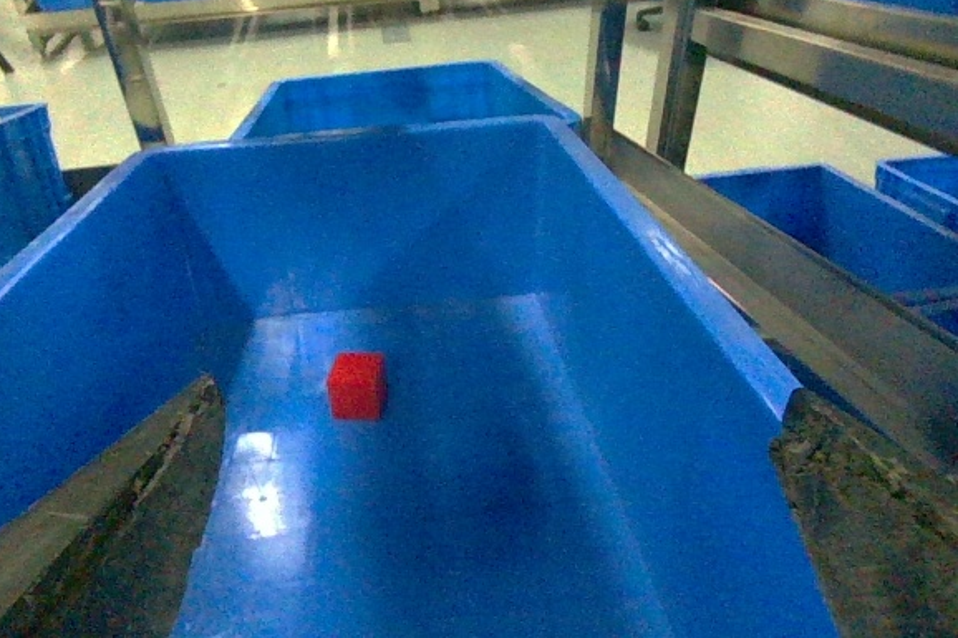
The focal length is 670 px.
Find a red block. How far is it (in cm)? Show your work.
Location: (357, 386)
Endpoints: (357, 352), (357, 420)
Span in pixels = 420 - 352 = 68 px
True span ≈ 4.9 cm
Depth = focal length * true span / span in pixels = 670 * 4.9 / 68 = 48.3 cm
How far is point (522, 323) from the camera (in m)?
0.586
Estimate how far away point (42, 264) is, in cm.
37.1
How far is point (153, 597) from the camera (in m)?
0.079
